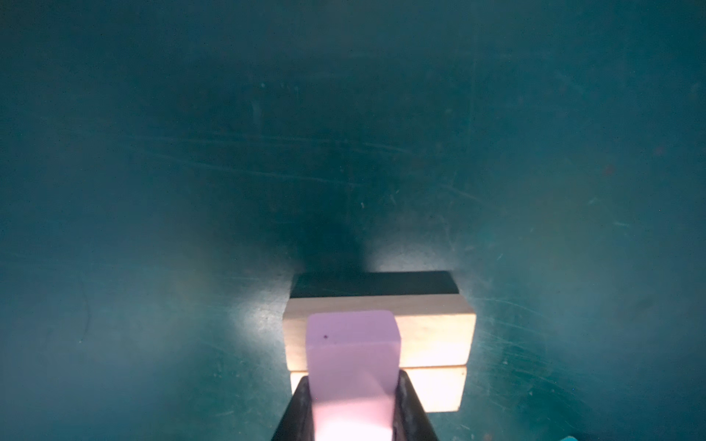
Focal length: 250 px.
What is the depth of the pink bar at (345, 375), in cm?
8.1
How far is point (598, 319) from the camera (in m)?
0.116
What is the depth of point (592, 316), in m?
0.116
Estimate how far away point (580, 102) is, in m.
0.085
